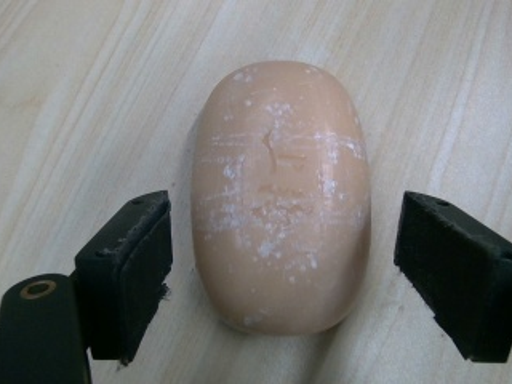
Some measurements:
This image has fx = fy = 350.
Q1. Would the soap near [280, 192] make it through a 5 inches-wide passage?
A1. Yes

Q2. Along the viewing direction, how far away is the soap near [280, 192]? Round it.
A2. About 10 centimeters

